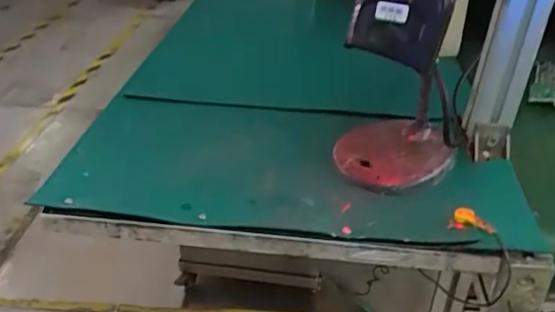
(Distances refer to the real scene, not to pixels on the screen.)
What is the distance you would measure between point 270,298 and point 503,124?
37.43 inches

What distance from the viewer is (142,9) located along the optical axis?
2.79 meters

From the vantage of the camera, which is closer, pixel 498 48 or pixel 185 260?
pixel 498 48

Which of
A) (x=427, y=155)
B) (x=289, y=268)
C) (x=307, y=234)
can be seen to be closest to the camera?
(x=307, y=234)

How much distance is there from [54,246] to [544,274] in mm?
1491

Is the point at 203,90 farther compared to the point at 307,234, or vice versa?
the point at 203,90

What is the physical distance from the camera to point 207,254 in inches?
53.20

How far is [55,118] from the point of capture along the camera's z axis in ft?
7.09

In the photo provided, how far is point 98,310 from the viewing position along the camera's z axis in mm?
1344

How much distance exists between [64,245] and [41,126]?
0.72m

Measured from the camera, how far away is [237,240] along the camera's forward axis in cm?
46.9

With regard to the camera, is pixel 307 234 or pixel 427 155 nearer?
pixel 307 234

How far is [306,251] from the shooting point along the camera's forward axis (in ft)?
1.53

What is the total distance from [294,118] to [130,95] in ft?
0.66

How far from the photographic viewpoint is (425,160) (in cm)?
53.4

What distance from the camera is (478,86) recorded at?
1.908 ft

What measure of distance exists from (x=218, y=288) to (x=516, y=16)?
3.548 ft

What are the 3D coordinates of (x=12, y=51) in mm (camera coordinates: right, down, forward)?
(-1287, -509, 2618)

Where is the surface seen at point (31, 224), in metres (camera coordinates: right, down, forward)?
(-0.735, 0.205, 1.612)

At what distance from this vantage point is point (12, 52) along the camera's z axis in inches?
103.10

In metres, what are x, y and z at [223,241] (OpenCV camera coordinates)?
(-0.048, 0.075, 0.472)

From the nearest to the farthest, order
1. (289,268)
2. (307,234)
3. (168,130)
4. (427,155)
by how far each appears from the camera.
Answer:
(307,234) → (427,155) → (168,130) → (289,268)

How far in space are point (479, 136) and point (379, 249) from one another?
199 mm
